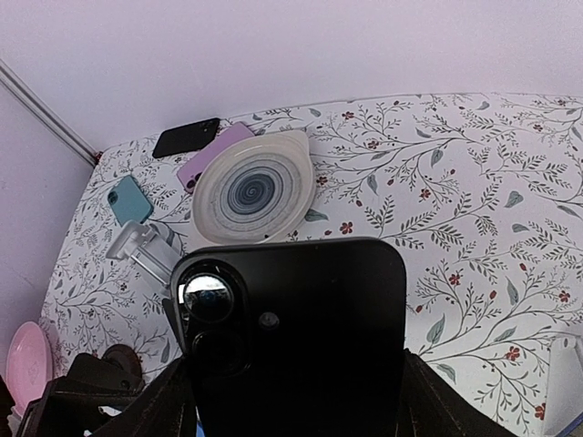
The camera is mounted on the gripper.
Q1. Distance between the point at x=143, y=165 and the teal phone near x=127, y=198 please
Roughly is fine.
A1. It's about 3 inches.

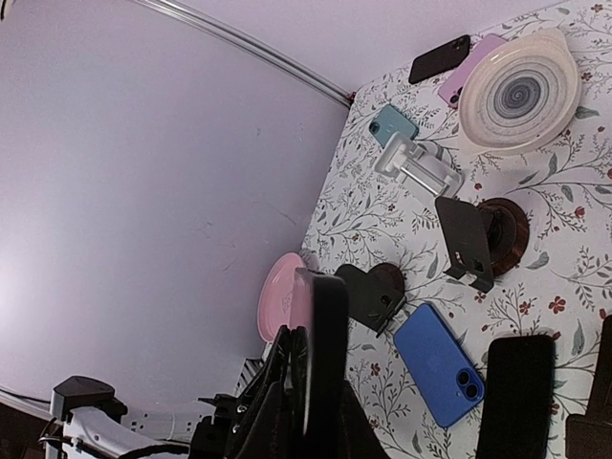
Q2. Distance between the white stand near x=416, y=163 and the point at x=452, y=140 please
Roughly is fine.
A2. It's about 3 inches.

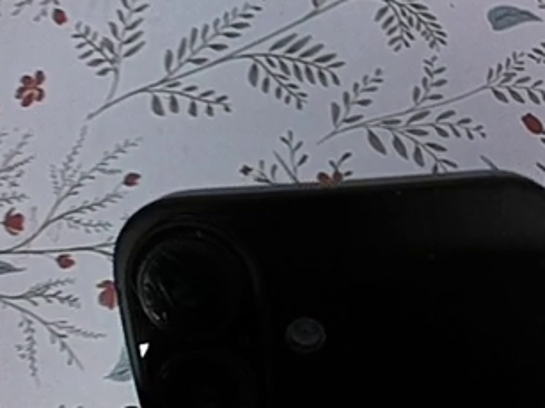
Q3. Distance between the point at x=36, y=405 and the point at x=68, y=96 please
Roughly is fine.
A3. It's about 5 inches.

